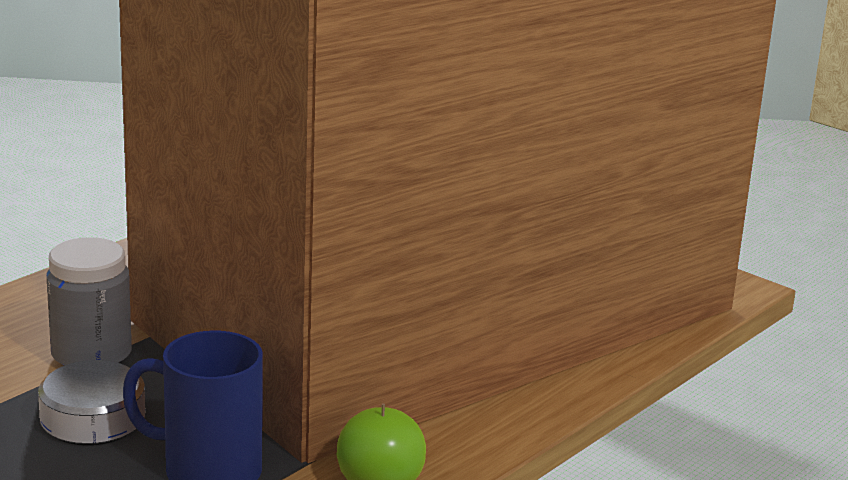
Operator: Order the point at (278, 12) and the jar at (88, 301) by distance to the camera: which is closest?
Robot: point at (278, 12)
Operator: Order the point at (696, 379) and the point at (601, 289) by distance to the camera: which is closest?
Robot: point at (601, 289)
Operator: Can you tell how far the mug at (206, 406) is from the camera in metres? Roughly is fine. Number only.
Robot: 1.2
